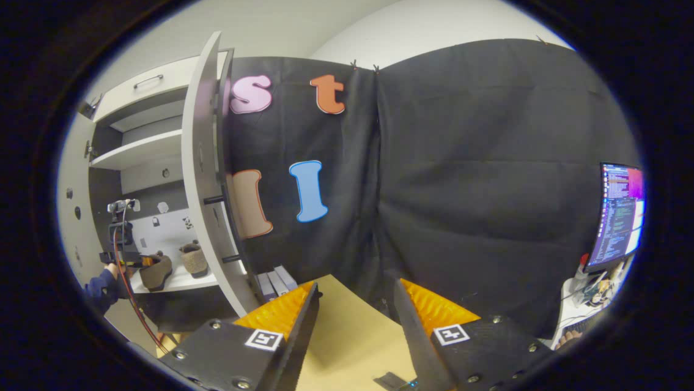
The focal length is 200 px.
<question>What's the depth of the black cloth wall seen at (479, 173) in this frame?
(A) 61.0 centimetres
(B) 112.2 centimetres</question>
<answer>(A) 61.0 centimetres</answer>
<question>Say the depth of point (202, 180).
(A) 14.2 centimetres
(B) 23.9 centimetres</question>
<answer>(B) 23.9 centimetres</answer>
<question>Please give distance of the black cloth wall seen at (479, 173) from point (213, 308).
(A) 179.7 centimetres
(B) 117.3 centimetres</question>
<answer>(B) 117.3 centimetres</answer>
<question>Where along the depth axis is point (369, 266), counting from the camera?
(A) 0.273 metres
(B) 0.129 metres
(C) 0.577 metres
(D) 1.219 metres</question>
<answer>(D) 1.219 metres</answer>
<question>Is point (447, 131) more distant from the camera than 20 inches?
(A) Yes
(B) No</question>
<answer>(A) Yes</answer>
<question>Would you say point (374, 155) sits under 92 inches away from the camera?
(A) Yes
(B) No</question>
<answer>(A) Yes</answer>
